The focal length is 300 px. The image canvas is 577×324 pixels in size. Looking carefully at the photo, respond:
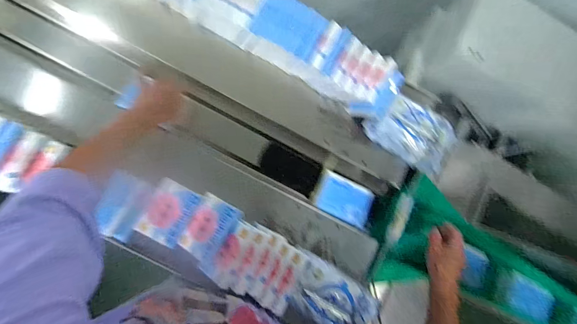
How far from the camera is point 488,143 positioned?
95.7cm

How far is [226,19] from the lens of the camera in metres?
0.648

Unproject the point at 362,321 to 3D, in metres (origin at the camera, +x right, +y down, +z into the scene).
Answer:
(0.135, 0.292, 0.543)

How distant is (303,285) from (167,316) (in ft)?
0.907

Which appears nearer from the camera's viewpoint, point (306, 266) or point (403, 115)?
point (306, 266)

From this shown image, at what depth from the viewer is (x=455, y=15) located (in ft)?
3.289

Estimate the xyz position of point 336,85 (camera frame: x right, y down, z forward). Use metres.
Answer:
(0.104, -0.165, 0.643)

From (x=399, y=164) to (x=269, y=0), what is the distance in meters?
0.474

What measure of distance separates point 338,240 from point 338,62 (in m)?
0.386

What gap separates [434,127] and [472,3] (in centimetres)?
57.1

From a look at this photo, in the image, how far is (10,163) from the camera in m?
0.549

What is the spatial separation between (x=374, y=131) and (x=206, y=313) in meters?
0.482

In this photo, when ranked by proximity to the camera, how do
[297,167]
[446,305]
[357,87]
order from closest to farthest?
1. [446,305]
2. [357,87]
3. [297,167]

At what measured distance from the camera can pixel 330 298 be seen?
21.43 inches

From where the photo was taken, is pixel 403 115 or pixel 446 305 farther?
pixel 403 115

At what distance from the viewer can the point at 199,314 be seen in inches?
14.33

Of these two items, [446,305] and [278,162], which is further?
[278,162]

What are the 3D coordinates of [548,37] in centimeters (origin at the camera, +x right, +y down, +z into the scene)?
(72.4, -34.8, 82.9)

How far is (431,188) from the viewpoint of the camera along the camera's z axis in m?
0.677

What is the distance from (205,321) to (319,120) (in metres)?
0.459

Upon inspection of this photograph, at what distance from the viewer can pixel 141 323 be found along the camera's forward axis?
28.3 cm

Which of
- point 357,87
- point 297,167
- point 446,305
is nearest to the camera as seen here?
point 446,305

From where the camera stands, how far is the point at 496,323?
0.588 metres
